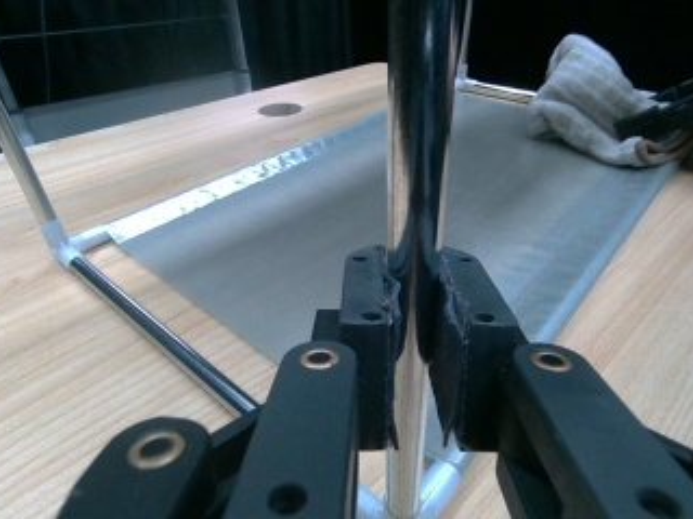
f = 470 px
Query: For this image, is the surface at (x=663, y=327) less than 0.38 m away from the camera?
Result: yes
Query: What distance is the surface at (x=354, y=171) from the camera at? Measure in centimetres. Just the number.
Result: 39.1
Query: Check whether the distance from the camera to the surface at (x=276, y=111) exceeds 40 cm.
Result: yes
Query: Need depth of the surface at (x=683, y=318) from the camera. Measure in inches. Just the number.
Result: 9.2
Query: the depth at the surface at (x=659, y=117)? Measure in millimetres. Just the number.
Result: 357
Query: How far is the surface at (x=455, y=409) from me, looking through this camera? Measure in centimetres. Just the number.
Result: 7.9
